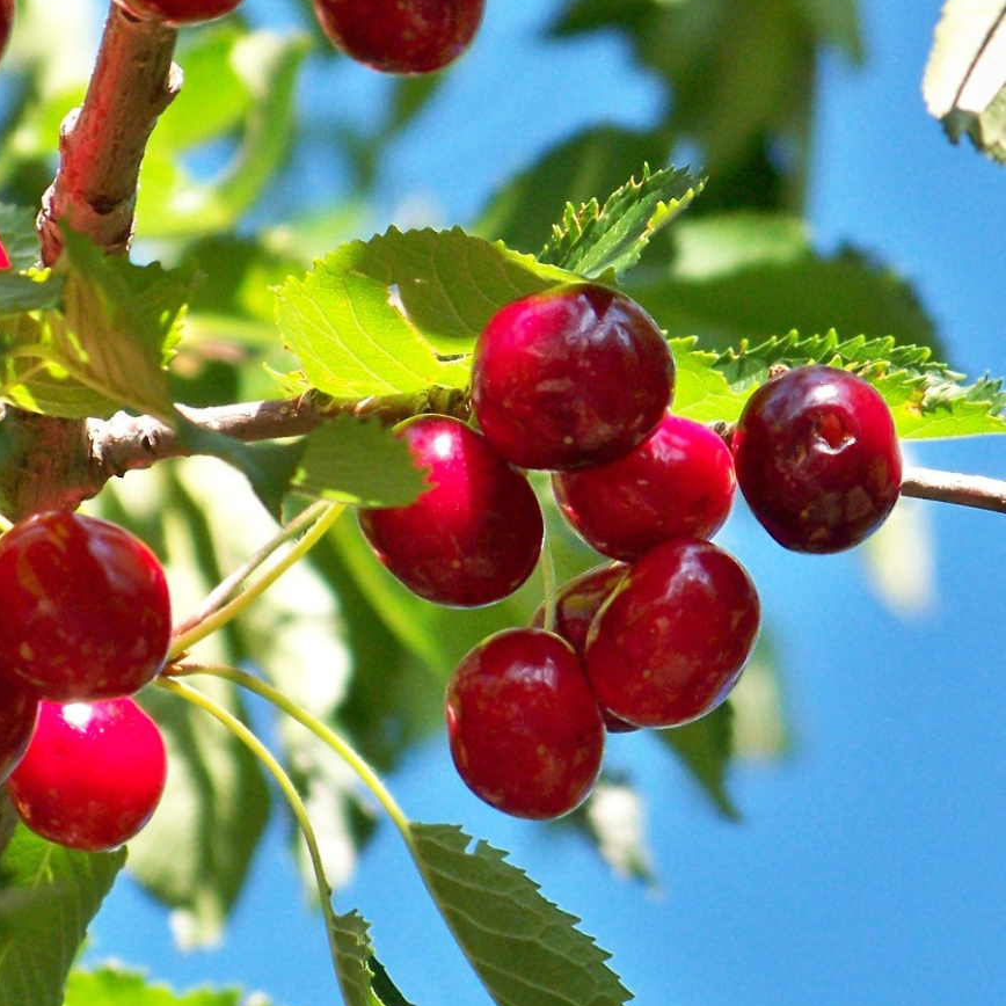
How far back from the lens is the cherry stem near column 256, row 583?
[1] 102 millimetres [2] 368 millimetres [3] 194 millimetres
2
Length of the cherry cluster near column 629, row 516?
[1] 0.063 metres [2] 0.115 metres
1
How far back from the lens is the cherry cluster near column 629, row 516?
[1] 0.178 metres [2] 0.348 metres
2
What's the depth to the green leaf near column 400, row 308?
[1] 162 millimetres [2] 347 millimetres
2
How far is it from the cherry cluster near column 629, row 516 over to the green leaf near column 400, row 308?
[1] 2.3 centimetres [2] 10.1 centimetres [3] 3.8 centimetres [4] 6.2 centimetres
3
